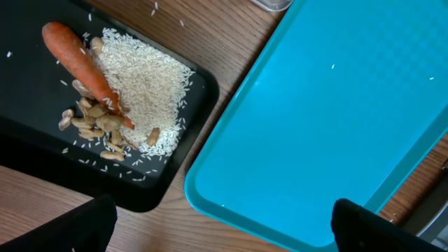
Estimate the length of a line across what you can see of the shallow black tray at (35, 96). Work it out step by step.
Actual size ≈ 18.7 cm
Edges: (62, 185), (119, 22)
Size in pixels = √((119 - 62)² + (185 - 22)²) = 173 px
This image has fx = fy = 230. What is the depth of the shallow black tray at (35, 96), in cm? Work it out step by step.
Depth = focal length · actual size / size in pixels = 230 · 18.7 / 173 = 24.9 cm
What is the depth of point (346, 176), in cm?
34.5
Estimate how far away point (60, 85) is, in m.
0.250
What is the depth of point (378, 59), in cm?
29.6
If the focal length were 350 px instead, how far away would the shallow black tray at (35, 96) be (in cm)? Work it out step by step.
Depth = focal length · actual size / size in pixels = 350 · 18.7 / 173 = 37.8 cm
